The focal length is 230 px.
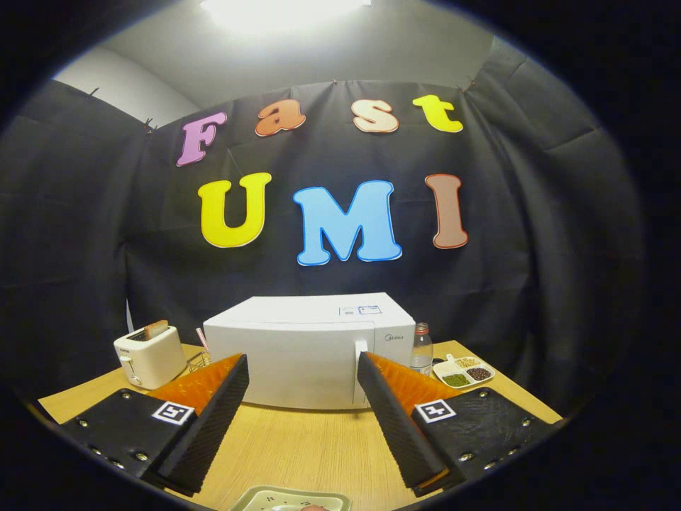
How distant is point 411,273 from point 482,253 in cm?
28.6

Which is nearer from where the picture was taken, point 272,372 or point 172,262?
point 272,372

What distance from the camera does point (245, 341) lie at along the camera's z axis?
356mm

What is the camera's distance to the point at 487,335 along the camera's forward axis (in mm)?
689

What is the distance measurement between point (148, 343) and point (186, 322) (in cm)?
39.7

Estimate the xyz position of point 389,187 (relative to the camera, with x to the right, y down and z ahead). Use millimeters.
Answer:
(173, -266, 751)

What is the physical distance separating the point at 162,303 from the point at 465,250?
1.193 meters

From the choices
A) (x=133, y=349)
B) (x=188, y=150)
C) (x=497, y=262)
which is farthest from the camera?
(x=188, y=150)

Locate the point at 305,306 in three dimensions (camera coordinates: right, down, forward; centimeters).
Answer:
(-7.7, 13.1, 50.5)

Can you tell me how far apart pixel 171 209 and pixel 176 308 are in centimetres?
48.0

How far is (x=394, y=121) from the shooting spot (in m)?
0.763

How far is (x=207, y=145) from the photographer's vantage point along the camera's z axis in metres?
0.813

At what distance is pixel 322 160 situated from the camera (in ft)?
2.544

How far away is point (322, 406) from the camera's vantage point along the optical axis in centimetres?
36.7

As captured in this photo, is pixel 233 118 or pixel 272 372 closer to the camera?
pixel 272 372

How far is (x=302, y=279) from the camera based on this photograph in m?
0.768

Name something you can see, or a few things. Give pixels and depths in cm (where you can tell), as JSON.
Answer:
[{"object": "pale green plate", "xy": [291, 499]}, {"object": "wooden table", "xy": [300, 447]}, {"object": "clear bottle", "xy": [421, 349]}, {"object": "white microwave", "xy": [307, 351], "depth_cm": 35.4}, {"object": "small wire rack", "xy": [198, 360]}, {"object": "white toaster", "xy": [150, 355], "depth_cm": 36.5}]

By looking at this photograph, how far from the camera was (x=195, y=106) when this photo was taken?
91.4cm
